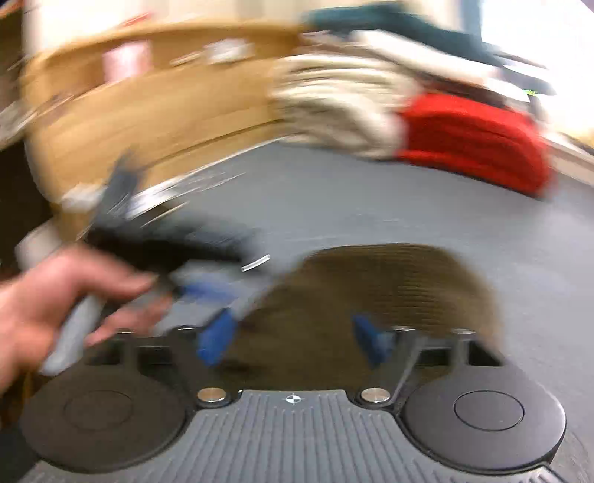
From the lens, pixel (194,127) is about 945 mm away.
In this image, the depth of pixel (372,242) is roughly 552 mm.
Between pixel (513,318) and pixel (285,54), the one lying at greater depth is pixel (285,54).
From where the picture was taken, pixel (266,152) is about 1126 mm away.
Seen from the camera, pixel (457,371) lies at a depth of 61 mm.
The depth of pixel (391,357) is 75 mm.
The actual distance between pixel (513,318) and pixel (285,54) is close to 1364 mm.
